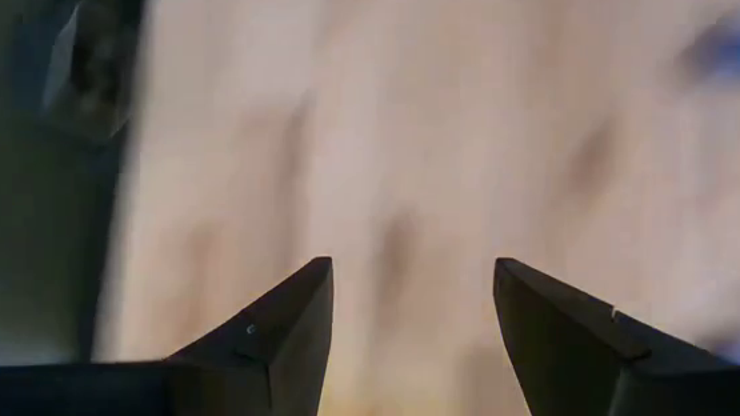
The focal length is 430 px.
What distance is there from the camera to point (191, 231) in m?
0.230

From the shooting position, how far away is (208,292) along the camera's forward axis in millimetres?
227

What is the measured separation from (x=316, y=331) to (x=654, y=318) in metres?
0.205

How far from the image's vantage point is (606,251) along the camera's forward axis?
0.721 feet

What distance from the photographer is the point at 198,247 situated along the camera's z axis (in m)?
0.229

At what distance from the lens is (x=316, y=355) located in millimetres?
87

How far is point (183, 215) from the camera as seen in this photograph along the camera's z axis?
0.756 ft

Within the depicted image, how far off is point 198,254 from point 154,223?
29mm

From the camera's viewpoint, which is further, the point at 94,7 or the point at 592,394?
the point at 94,7

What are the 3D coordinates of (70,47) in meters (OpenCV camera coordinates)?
(-0.129, -0.069, 0.189)

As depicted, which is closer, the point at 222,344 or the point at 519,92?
the point at 222,344

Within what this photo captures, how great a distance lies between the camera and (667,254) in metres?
0.218

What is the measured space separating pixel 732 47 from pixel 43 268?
382 millimetres

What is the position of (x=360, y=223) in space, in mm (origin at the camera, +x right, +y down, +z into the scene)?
(-5, 8, 226)

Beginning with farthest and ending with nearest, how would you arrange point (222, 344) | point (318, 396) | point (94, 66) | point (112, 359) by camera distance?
1. point (112, 359)
2. point (94, 66)
3. point (318, 396)
4. point (222, 344)

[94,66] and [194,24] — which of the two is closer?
[94,66]

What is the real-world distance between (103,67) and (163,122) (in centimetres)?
3.7

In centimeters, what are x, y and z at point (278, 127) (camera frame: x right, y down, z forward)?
(-4.9, -4.3, 23.2)

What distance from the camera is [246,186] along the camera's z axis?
230 millimetres

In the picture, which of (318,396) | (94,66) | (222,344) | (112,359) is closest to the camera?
(222,344)

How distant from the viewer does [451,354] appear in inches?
8.64

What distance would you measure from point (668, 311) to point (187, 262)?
248 millimetres

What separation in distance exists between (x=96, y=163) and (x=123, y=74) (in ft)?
0.160
